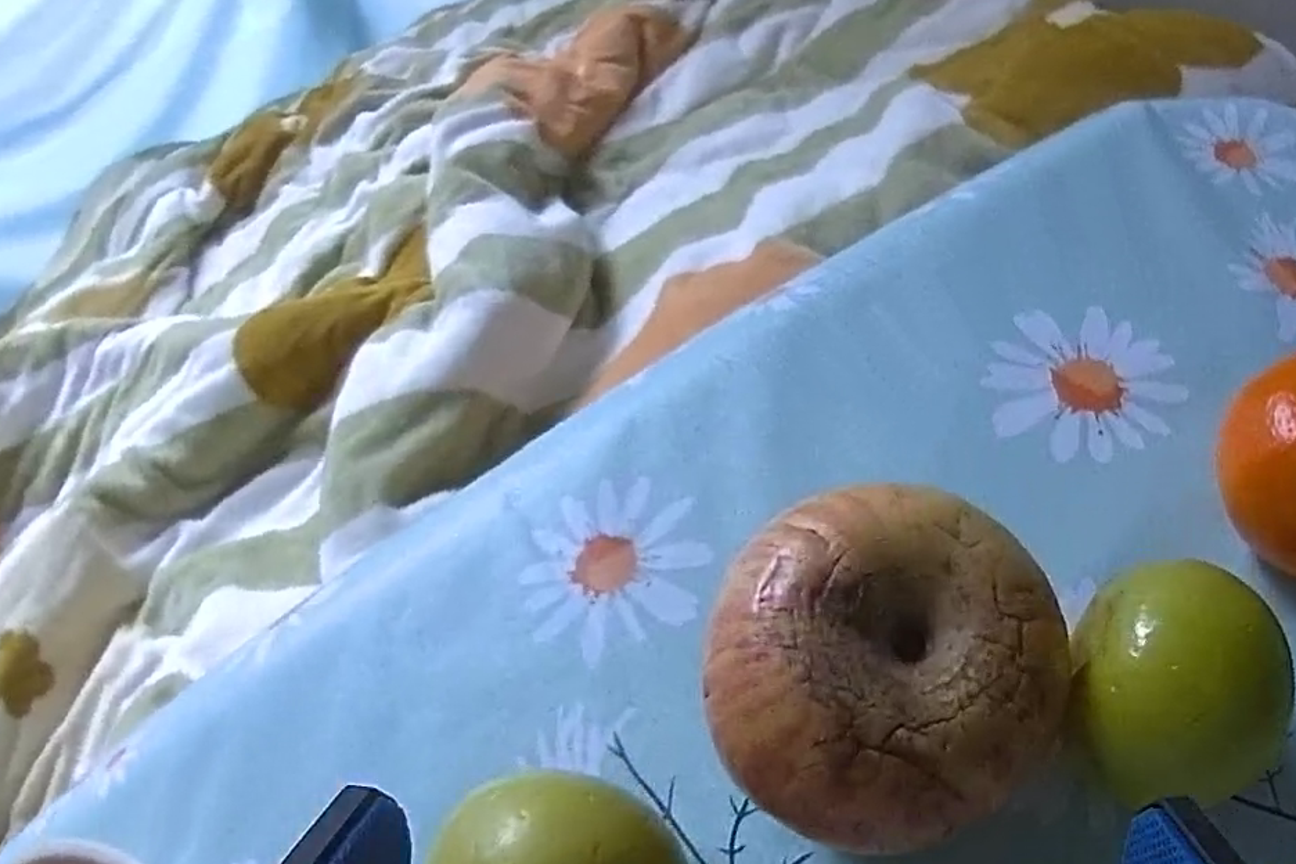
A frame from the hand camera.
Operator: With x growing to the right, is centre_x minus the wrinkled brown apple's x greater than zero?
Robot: No.
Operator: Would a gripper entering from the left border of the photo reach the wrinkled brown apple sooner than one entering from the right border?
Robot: No.
